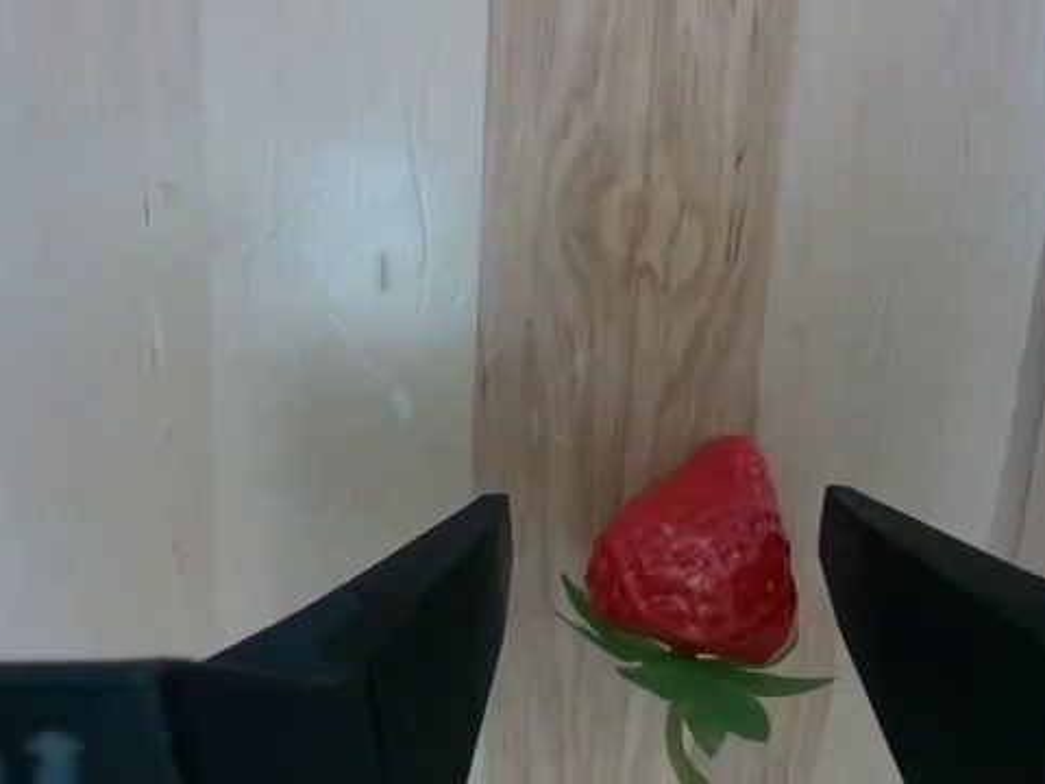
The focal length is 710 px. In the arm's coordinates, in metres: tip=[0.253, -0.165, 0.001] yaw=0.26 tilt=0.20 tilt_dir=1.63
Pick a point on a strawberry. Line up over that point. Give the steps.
Strawberry: at (697, 554)
Where the gripper would land: (662, 523)
Gap right in the picture ≈ 0.002 m
Gap up in the picture ≈ 0.001 m
Picture right, in the arm's axes = (cos(yaw), sin(yaw)) = (cos(0.26), sin(0.26)) = (0.966, 0.257)
Picture up, in the arm's axes = (-sin(yaw), cos(yaw)) = (-0.257, 0.966)
Move = gap right × picture right + gap up × picture up = 0.002 × (0.966, 0.257) + 0.001 × (-0.257, 0.966) = (0.002, 0.001) m
New position = tip + move = (0.253, -0.165) + (0.002, 0.001) = (0.255, -0.164) m
Length of the move = √(0.002² + 0.001²) = 0.002 m
Lined up already (within 0.02 m)? 0.002 < 0.02, so yes
